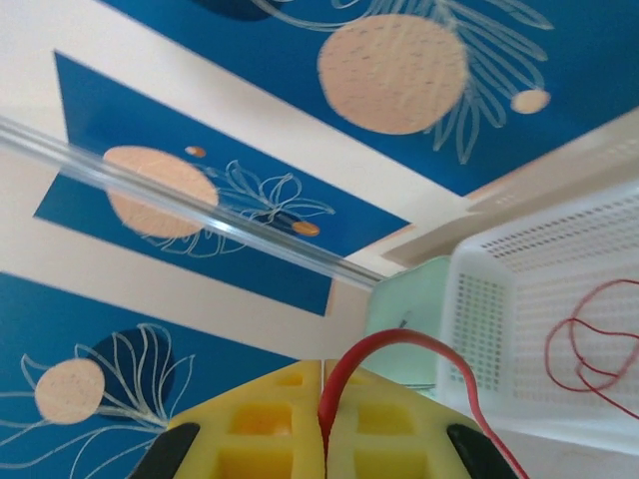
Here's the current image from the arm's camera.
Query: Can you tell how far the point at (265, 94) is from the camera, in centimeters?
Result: 51.5cm
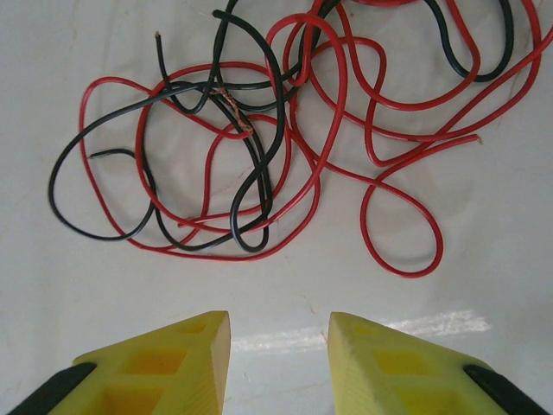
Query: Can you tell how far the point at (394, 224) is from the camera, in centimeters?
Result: 18.1cm
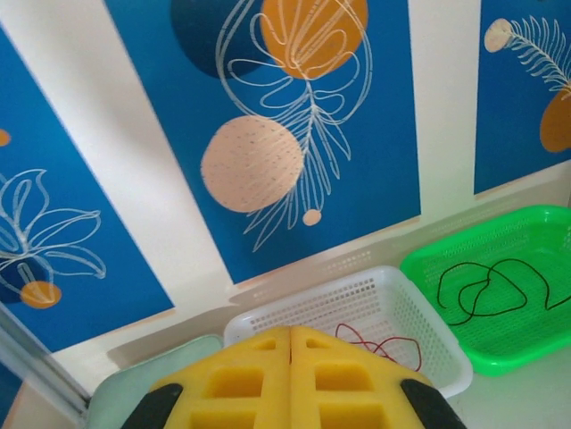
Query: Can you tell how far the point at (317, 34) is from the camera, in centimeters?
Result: 51.9cm
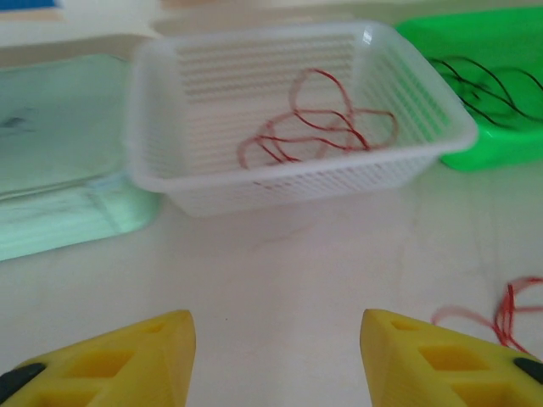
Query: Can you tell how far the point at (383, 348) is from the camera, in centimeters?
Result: 7.6cm
